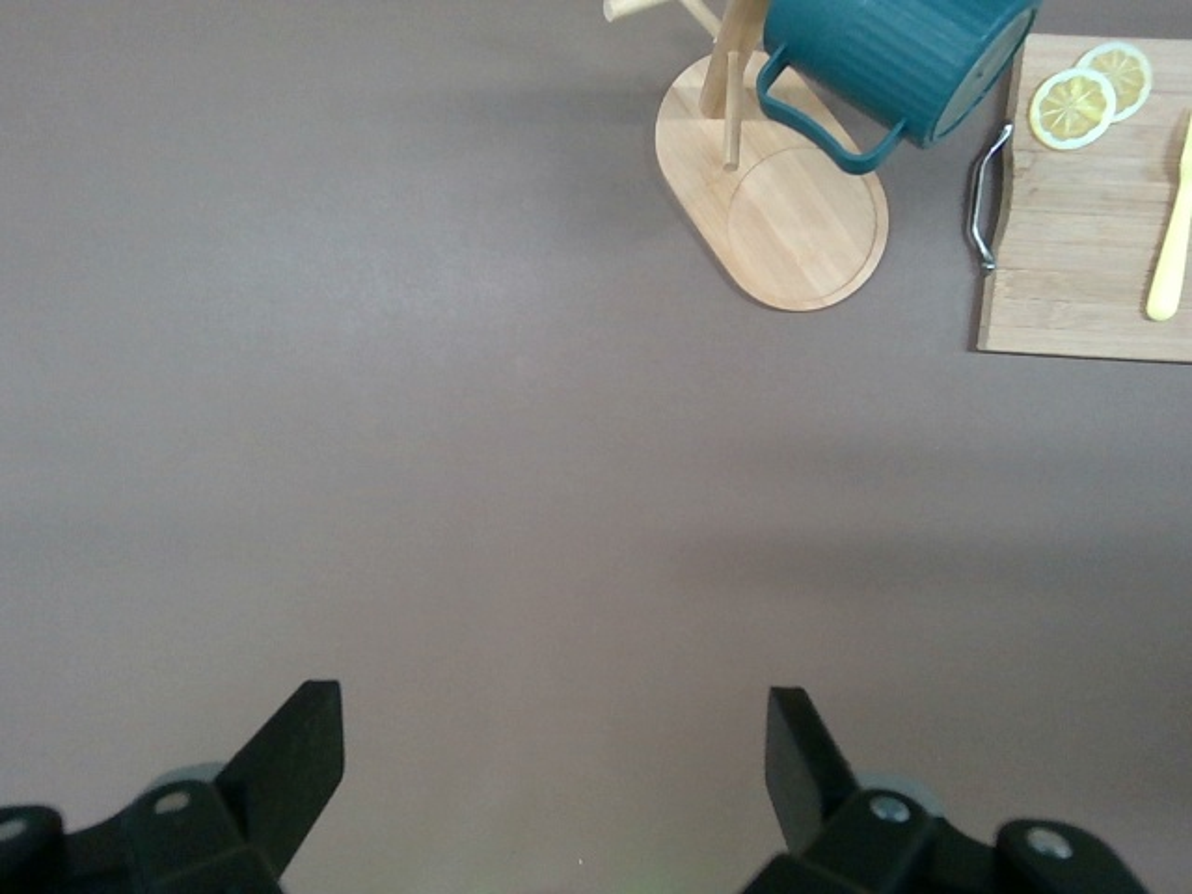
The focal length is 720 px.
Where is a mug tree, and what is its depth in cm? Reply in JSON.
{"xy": [790, 196], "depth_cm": 57.3}
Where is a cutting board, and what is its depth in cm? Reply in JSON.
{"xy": [1092, 224], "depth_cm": 56.1}
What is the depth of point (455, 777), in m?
0.668
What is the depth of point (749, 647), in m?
0.639
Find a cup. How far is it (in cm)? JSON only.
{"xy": [893, 64], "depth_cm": 31.5}
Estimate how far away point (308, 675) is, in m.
0.659
